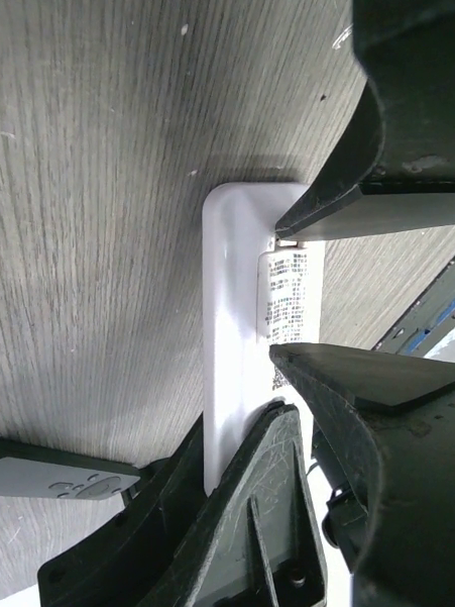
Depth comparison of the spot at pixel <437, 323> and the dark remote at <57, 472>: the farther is the spot at pixel <437, 323>.
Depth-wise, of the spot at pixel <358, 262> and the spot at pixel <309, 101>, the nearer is the spot at pixel <309, 101>.
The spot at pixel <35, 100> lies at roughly 103 mm from the camera.
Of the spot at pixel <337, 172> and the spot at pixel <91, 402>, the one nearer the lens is the spot at pixel <337, 172>.
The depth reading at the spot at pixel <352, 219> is 97 mm.
